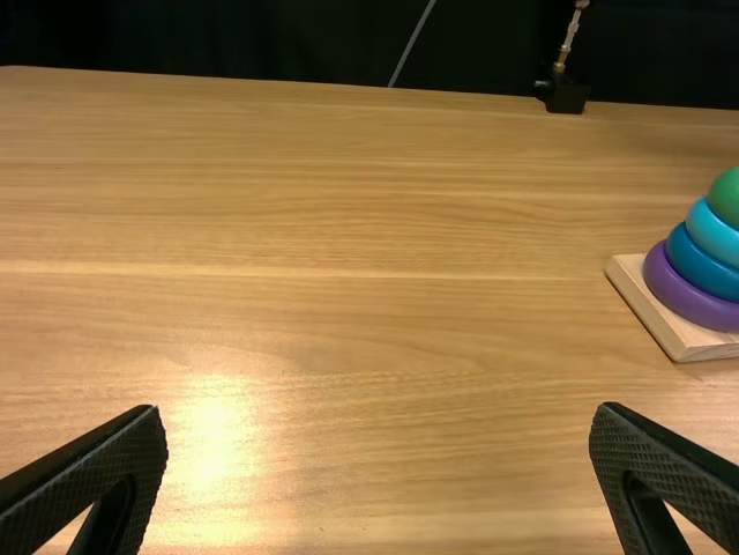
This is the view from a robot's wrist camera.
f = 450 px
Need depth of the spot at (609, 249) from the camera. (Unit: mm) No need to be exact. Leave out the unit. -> 358
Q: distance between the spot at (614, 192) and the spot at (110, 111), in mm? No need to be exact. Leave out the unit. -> 514
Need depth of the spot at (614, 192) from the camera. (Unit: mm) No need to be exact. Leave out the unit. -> 425
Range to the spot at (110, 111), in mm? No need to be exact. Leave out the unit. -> 467
